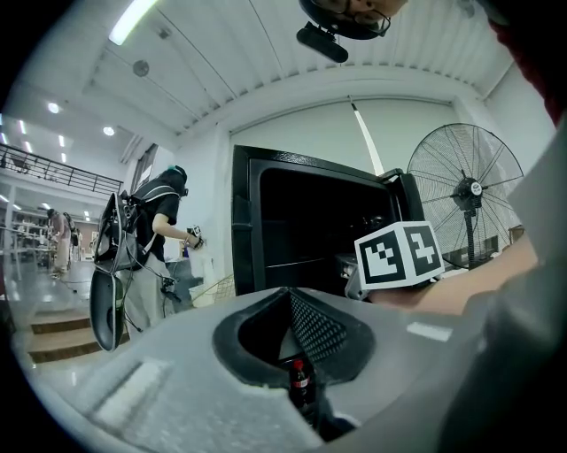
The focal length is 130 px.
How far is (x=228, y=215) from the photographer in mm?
1528

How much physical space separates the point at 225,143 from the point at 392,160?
6.918ft

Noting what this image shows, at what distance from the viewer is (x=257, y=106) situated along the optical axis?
55.84 inches

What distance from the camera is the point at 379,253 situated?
130mm

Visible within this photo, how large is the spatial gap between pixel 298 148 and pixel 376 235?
1519 millimetres

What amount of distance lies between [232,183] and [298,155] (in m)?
0.107

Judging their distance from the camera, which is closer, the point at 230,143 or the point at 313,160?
the point at 313,160

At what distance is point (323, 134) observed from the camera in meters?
1.314

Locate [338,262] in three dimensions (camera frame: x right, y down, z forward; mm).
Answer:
(96, 70, 226)

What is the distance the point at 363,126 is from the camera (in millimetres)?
1179

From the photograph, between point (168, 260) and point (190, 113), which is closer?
point (168, 260)

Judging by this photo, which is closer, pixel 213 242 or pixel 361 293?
pixel 361 293

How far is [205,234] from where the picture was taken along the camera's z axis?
139.7 cm

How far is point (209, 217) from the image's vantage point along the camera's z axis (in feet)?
4.598

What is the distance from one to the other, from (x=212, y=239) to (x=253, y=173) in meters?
1.437

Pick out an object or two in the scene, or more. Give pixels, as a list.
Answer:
- cola bottle (301, 382)

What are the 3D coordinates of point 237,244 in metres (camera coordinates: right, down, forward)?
(-0.051, 0.023, 0.138)

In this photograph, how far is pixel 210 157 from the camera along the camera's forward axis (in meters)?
1.528
